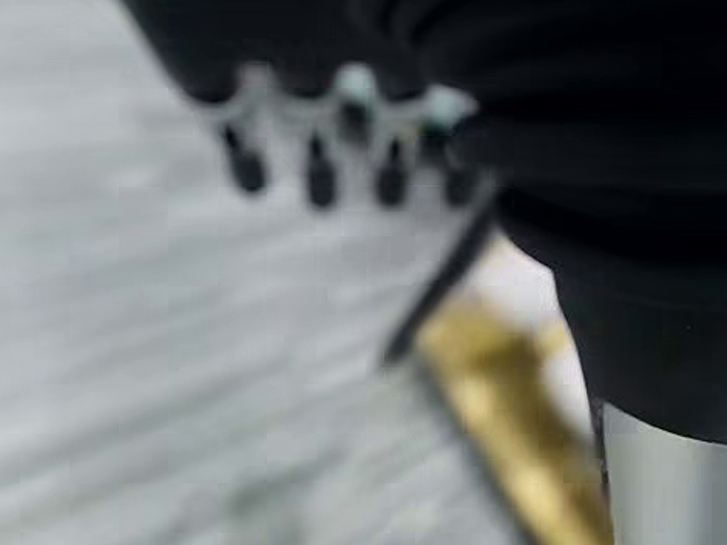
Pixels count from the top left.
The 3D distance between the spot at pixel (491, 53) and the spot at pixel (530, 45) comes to 0.6 centimeters.
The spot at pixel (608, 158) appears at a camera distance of 6.6 centimeters.
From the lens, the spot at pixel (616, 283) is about 7.6 centimeters away.
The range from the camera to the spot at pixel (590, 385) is 10.3 centimeters.
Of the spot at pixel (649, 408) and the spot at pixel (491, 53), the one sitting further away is the spot at pixel (649, 408).
